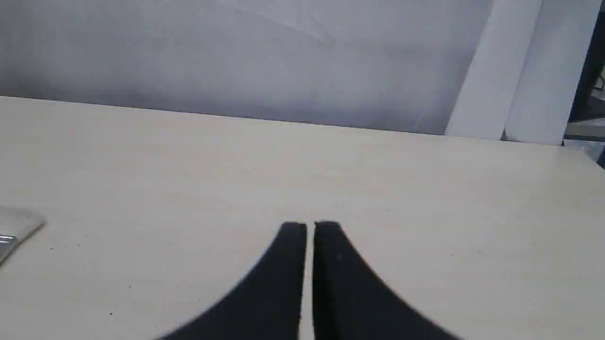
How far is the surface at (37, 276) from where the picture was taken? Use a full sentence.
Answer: The distance between the camera and the surface at (37, 276) comes out to 352 mm.
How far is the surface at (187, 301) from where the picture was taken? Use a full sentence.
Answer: The distance between the camera and the surface at (187, 301) comes out to 347 mm.
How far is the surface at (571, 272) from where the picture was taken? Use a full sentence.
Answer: The distance between the camera and the surface at (571, 272) comes out to 436 mm.
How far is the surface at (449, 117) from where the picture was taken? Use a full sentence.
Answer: The distance between the camera and the surface at (449, 117) comes out to 756 mm.
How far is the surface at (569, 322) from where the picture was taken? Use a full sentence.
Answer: The distance between the camera and the surface at (569, 322) comes out to 373 mm.
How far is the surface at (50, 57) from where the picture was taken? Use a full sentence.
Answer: The distance between the camera and the surface at (50, 57) comes out to 684 mm.
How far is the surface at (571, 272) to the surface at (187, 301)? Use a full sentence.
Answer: A straight line from the surface at (571, 272) to the surface at (187, 301) would be 380 mm long.
